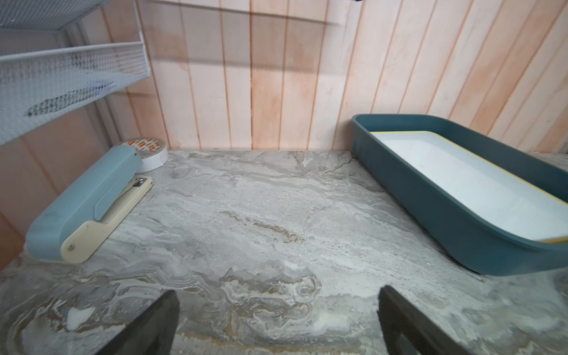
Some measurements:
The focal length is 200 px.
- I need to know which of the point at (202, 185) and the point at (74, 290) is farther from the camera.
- The point at (202, 185).
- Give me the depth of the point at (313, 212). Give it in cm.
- About 30.6 centimetres from the camera.
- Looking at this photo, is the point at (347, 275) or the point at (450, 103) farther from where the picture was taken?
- The point at (450, 103) is further away.
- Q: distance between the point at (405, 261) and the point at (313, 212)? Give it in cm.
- Roughly 12.7 centimetres.
